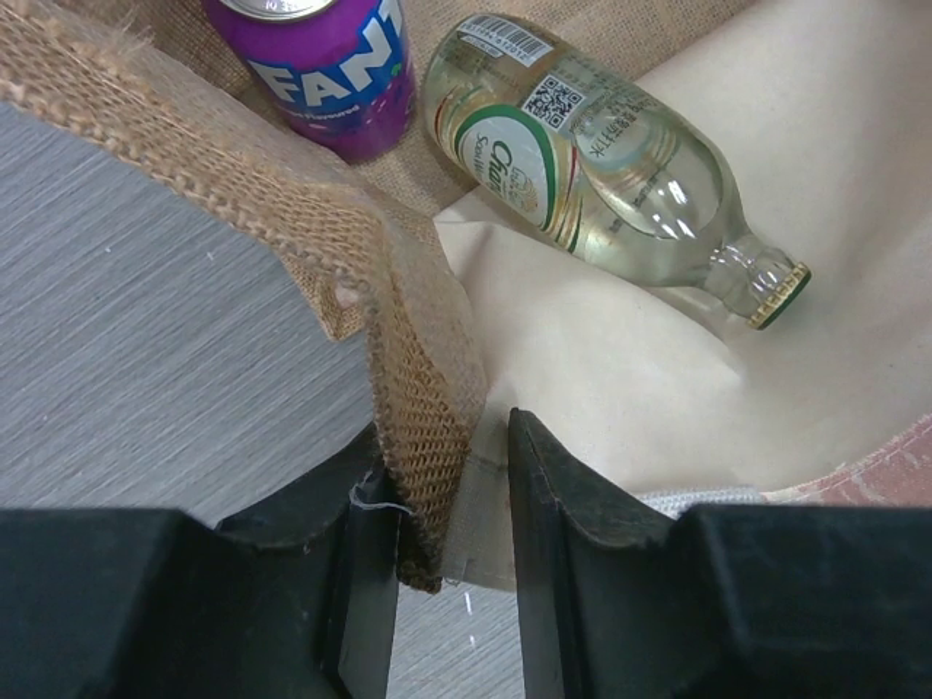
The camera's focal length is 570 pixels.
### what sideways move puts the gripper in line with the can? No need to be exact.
Left 4 centimetres.

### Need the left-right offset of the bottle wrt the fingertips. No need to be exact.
Right 5 centimetres.

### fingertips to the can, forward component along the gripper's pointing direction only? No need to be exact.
11 centimetres.

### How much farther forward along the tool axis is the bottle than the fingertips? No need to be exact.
9 centimetres.

